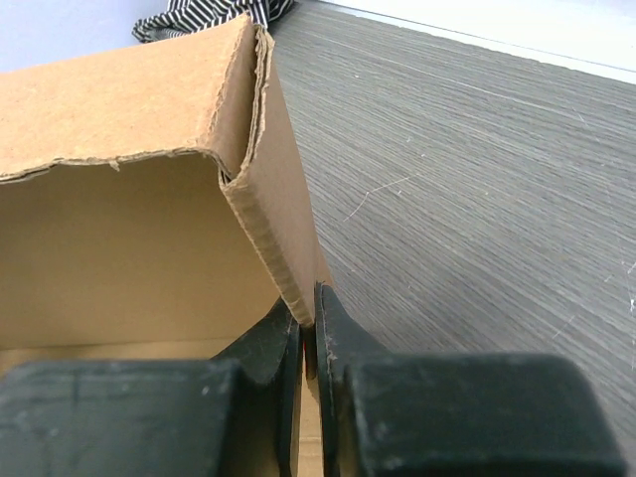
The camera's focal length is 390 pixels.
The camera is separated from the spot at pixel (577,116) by 25 centimeters.
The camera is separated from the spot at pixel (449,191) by 26 centimeters.
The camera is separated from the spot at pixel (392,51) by 37 centimeters.
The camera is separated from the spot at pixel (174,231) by 18 centimeters.
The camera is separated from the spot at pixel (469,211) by 25 centimeters.
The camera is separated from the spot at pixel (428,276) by 23 centimeters.
